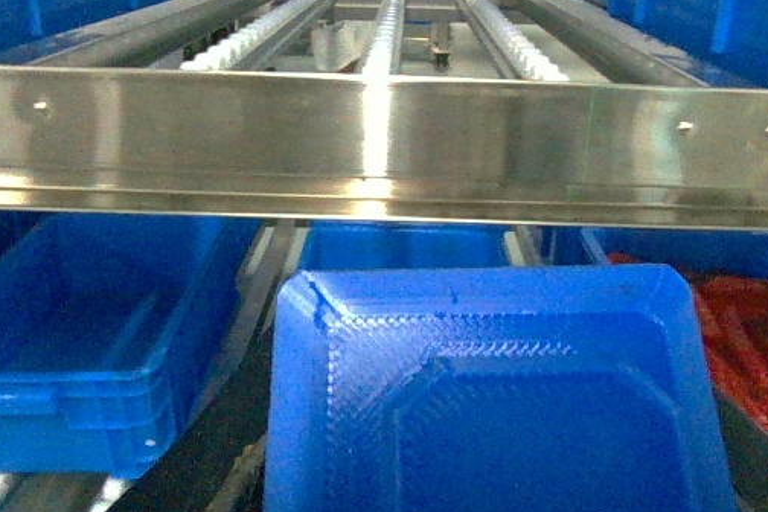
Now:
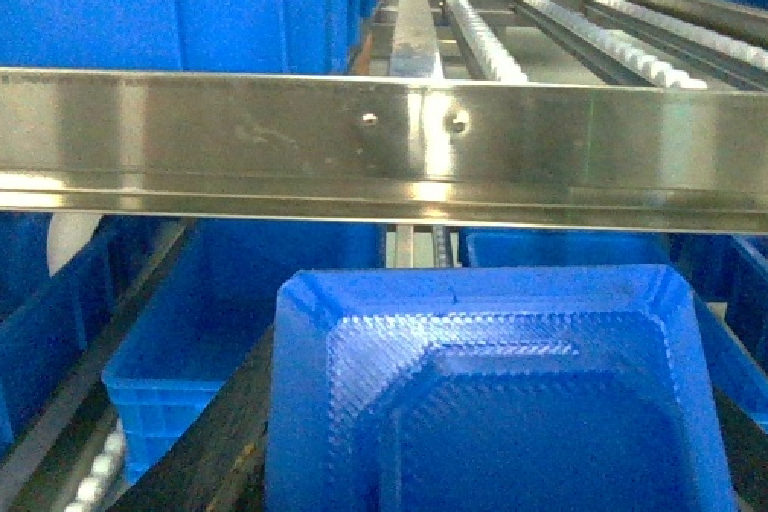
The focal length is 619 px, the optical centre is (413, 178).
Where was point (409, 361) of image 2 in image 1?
moved
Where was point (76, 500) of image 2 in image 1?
out of view
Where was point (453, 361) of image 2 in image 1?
moved
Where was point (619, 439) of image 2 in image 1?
on the gripper
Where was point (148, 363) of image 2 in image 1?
out of view
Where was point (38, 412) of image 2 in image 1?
out of view
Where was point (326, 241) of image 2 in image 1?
[177, 234]
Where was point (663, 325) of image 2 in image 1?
on the gripper
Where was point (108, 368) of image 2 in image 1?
out of view
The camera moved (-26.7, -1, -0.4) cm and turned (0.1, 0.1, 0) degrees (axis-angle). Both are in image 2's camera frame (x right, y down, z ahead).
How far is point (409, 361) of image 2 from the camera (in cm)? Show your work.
Match in image 1: it moved, so can't triangulate
Estimated depth ≈ 6.1 cm
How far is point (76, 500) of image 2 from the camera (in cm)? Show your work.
Match in image 1: out of view, so can't triangulate
Estimated depth ≈ 73.6 cm
